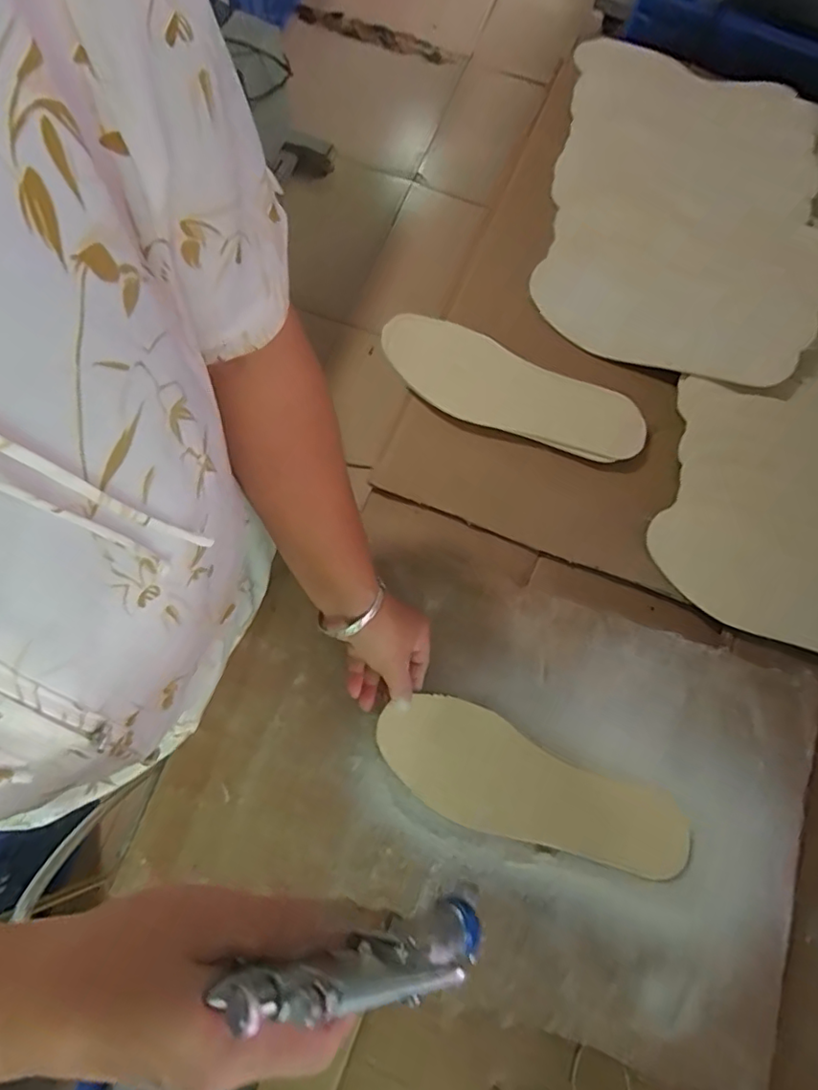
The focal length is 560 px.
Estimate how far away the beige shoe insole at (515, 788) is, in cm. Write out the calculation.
Opposite edges: (378, 720), (685, 869)
Physical size: about 30.2 cm
Apparent size = sqrt((685 - 378)^2 + (869 - 720)^2) = 341 px
Depth = focal length * physical size / apparent size = 560 * 30.2 / 341 = 49.6 cm
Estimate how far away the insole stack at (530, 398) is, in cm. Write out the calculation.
Opposite edges: (379, 339), (642, 450)
Physical size: about 30.8 cm
Apparent size = sqrt((642 - 379)^2 + (450 - 339)^2) = 285 px
Depth = focal length * physical size / apparent size = 560 * 30.8 / 285 = 60.5 cm
